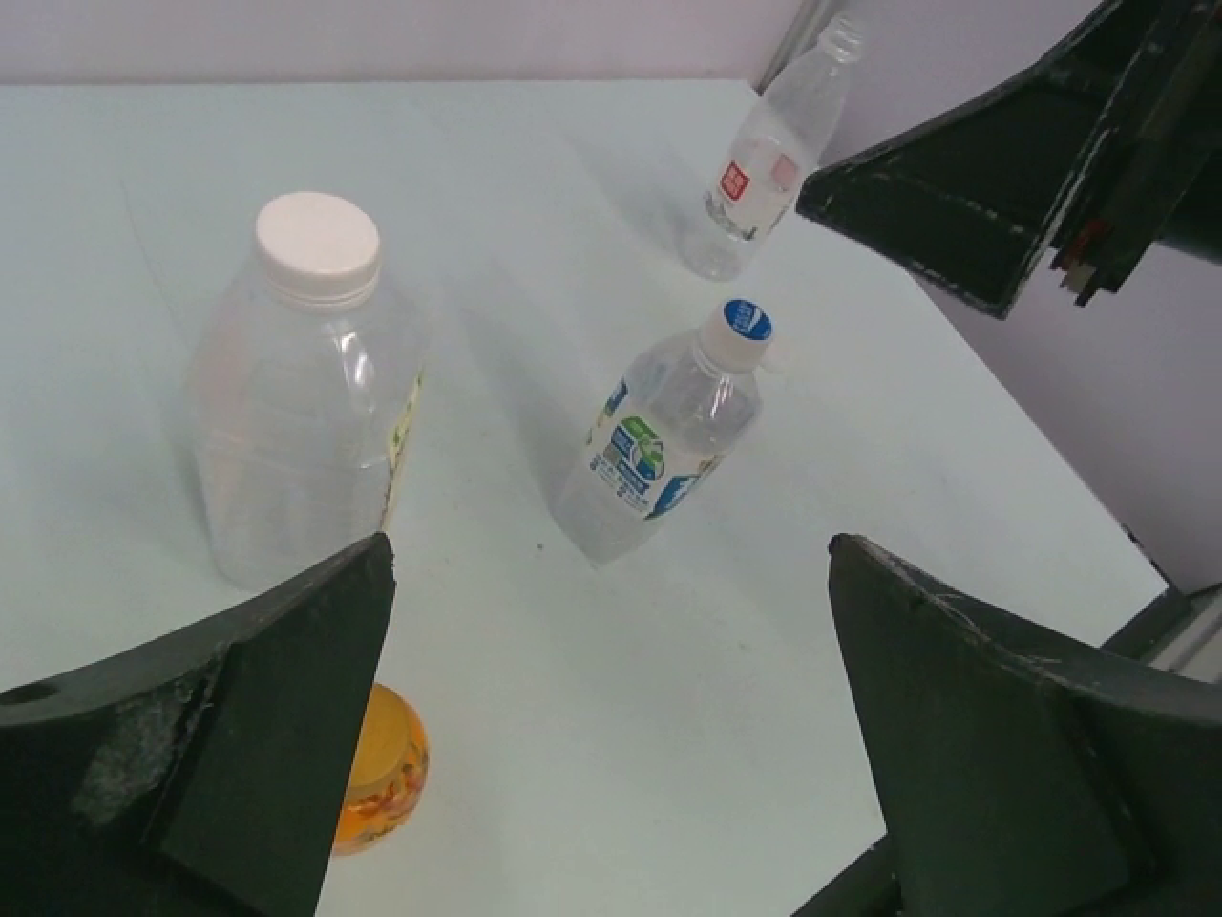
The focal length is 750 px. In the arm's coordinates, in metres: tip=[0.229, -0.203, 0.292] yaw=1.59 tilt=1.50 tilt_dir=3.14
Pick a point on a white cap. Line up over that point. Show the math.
White cap: at (316, 239)
Where the gripper would land: (422, 810)
Gap right in the picture ≈ -0.084 m
Gap up in the picture ≈ 0.128 m
Picture right, in the arm's axes = (cos(yaw), sin(yaw)) = (cos(1.59), sin(1.59)) = (-0.019, 1.000)
Picture up, in the arm's axes = (-sin(yaw), cos(yaw)) = (-1.000, -0.019)
Move = gap right · picture right + gap up · picture up = -0.084 · (-0.019, 1.000) + 0.128 · (-1.000, -0.019) = (-0.126, -0.086) m
Target = tip + move = (0.229, -0.203) + (-0.126, -0.086) = (0.103, -0.289) m
Distance to move = √((-0.126)² + (-0.086)²) = 0.153 m
Lined up to begin with (within 0.02 m)? 0.153 ≥ 0.02, so no
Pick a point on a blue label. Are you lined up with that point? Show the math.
Blue label: at (749, 319)
Where the gripper would land: (422, 810)
Gap right in the picture ≈ 0.094 m
Gap up in the picture ≈ 0.179 m
Picture right, in the arm's axes = (cos(yaw), sin(yaw)) = (cos(1.59), sin(1.59)) = (-0.019, 1.000)
Picture up, in the arm's axes = (-sin(yaw), cos(yaw)) = (-1.000, -0.019)
Move = gap right · picture right + gap up · picture up = 0.094 · (-0.019, 1.000) + 0.179 · (-1.000, -0.019) = (-0.181, 0.091) m
Target = tip + move = (0.229, -0.203) + (-0.181, 0.091) = (0.048, -0.112) m
Distance to move = √((-0.181)² + 0.091²) = 0.203 m
Lined up (within 0.02 m)? 0.203 ≥ 0.02, so no
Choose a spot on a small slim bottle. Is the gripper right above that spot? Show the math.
Small slim bottle: at (684, 402)
Where the gripper would land: (422, 810)
Gap right in the picture ≈ 0.081 m
Gap up in the picture ≈ 0.161 m
Picture right, in the arm's axes = (cos(yaw), sin(yaw)) = (cos(1.59), sin(1.59)) = (-0.019, 1.000)
Picture up, in the arm's axes = (-sin(yaw), cos(yaw)) = (-1.000, -0.019)
Move = gap right · picture right + gap up · picture up = 0.081 · (-0.019, 1.000) + 0.161 · (-1.000, -0.019) = (-0.163, 0.078) m
Target = tip + move = (0.229, -0.203) + (-0.163, 0.078) = (0.066, -0.125) m
Distance to move = √((-0.163)² + 0.078²) = 0.181 m
Lined up (within 0.02 m)? 0.181 ≥ 0.02, so no
